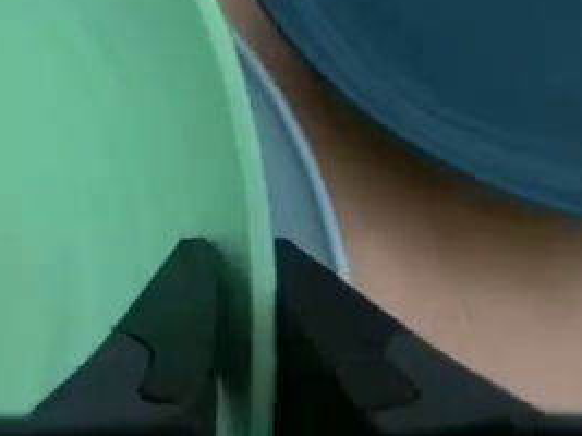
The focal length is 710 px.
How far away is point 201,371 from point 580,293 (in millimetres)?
135

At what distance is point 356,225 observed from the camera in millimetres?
181

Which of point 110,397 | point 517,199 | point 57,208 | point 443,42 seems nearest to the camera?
point 110,397

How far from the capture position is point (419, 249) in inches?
7.09

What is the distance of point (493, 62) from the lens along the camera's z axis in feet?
0.653

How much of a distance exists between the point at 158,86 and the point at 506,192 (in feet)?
0.290

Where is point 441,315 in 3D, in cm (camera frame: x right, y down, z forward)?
(3.4, 2.2, 17.5)

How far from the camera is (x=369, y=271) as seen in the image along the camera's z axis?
0.580ft

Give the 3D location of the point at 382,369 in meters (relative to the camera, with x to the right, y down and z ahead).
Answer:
(0.008, 0.014, 0.071)

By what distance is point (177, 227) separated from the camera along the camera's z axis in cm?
11.9

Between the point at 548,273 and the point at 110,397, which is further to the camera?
the point at 548,273

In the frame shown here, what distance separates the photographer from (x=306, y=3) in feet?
0.638

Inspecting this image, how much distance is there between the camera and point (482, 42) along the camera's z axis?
0.201 meters

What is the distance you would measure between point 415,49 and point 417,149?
0.039 meters

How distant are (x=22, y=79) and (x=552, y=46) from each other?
0.464 ft

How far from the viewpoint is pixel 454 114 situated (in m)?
0.193

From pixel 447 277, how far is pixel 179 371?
0.121m

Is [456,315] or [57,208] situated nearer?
[57,208]

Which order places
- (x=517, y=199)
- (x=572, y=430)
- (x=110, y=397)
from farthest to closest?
(x=517, y=199), (x=110, y=397), (x=572, y=430)

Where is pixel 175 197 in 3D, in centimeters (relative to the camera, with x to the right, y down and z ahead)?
(-2.0, -0.3, 11.9)

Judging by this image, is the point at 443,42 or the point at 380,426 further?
the point at 443,42

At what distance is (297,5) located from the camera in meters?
0.190
